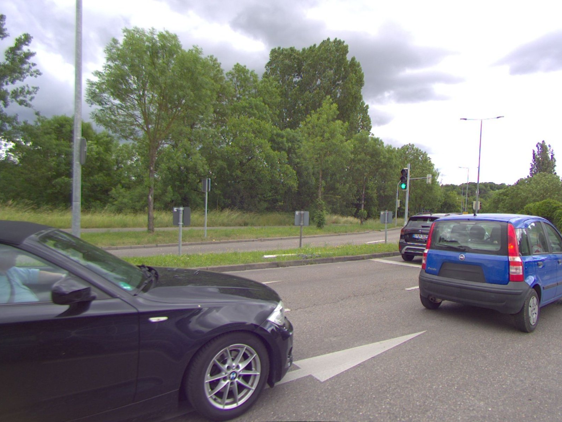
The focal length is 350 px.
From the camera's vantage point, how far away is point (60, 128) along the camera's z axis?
38241 mm

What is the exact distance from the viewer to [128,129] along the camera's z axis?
17802 mm

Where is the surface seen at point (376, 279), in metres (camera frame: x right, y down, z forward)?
(2.20, 1.50, 7.79)

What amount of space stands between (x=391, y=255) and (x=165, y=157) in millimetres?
22545

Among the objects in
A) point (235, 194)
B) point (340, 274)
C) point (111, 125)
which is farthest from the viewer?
point (235, 194)

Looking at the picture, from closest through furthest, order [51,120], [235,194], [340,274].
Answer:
[340,274] < [235,194] < [51,120]

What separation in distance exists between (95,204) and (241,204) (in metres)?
15.2

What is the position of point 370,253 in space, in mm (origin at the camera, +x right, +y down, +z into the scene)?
(3112, 1406, 11814)

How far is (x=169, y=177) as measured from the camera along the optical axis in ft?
94.7

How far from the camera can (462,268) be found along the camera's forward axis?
453 cm

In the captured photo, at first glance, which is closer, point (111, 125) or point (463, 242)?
point (463, 242)

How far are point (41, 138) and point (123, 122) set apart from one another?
24.2 metres

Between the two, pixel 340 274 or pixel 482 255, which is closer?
pixel 482 255

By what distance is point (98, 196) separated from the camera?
41905 millimetres

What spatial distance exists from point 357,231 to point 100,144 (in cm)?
2986

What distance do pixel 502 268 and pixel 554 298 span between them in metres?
2.93

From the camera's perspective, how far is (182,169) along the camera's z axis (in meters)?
30.4

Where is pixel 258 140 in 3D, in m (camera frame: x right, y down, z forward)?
(-1.83, -5.73, 29.48)

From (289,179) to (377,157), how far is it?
29.2ft

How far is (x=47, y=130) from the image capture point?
3872 centimetres

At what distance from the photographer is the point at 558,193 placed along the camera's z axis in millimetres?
51321

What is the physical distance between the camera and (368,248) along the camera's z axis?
1217 cm

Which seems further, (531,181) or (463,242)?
(531,181)
